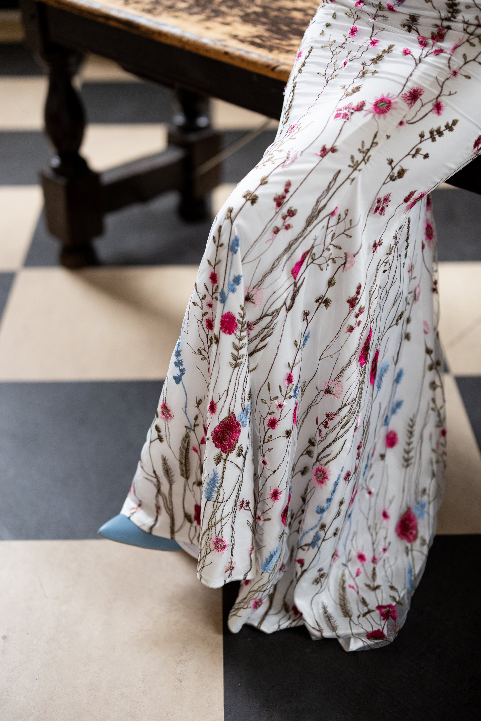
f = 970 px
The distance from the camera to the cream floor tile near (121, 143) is 2.33 m.
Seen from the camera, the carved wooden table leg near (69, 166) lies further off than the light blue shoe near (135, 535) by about 0.41 m.
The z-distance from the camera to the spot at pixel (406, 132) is 1.18 m.
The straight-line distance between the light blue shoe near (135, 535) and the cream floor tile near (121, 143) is 1.20 m.
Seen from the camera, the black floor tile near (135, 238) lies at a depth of 2.03 m.
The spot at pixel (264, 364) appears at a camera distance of 1.23 m.
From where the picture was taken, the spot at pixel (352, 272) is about 1.21 m away.
